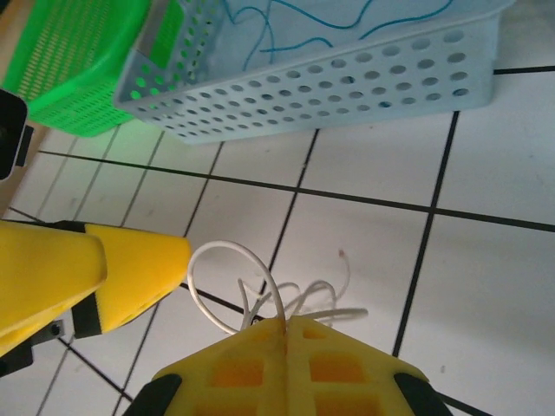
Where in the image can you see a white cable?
(223, 246)

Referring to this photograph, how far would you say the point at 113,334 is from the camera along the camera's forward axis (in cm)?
31.6

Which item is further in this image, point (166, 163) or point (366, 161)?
point (166, 163)

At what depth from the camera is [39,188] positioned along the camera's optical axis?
0.505m

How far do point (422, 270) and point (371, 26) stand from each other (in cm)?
20.7

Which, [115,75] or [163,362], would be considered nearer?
[163,362]

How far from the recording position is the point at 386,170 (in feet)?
0.770

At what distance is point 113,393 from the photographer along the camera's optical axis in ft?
0.949

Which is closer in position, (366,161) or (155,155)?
(366,161)

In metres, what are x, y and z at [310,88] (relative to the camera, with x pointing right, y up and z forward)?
(0.022, 0.080, 0.222)

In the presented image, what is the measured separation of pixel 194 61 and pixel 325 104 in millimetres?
196

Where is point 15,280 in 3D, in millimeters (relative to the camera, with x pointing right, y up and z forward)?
(-66, -17, 86)

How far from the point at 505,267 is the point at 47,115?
461mm

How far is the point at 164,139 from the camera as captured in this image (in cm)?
38.4

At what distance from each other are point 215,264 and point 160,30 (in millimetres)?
232

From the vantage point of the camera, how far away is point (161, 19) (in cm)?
32.9

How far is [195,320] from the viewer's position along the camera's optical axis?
0.273 metres

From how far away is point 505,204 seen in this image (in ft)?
0.627
